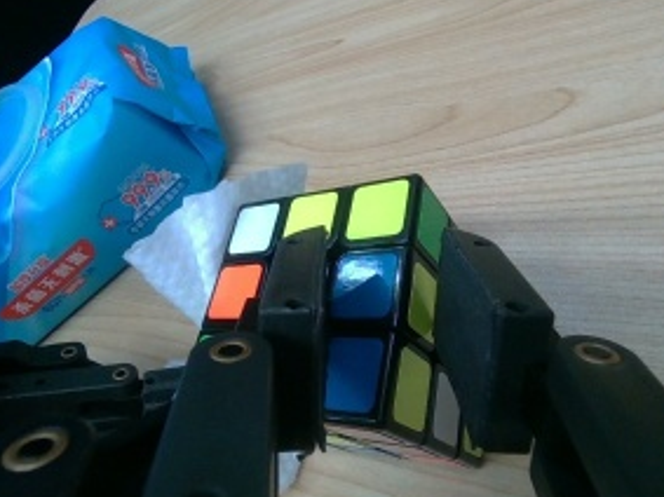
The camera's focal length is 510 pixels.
### quick q: the point at (414,106) under 10 cm from the cam?
no

### What's the depth of the point at (390,352) in this frame?
8.1 cm

### Depth comparison between the point at (414,26) and the point at (217,359): which is farther?
the point at (414,26)

### Tell me which of the point at (123,212) and the point at (327,350) sits nearer to the lens.
the point at (327,350)

### How far is the point at (224,423) to the point at (217,359)?
1.3 cm

### Tell me the distance from the viewpoint to the point at (224,423).
5.7 cm

